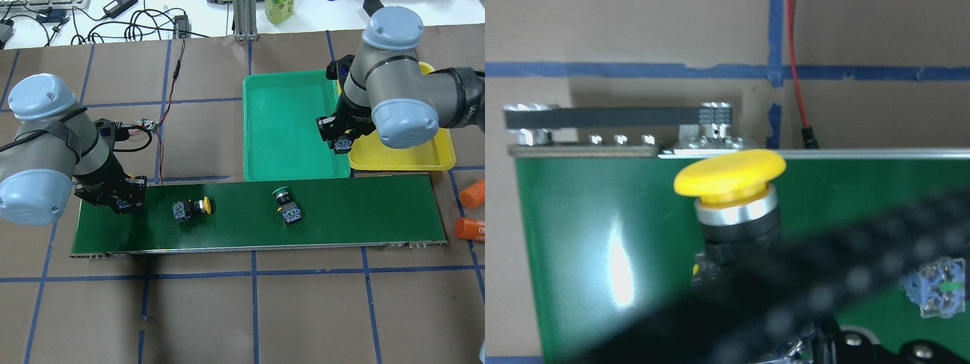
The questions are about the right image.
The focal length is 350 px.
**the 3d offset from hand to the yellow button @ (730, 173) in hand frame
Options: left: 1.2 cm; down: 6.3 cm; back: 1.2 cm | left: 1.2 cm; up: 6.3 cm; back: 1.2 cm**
left: 1.2 cm; up: 6.3 cm; back: 1.2 cm

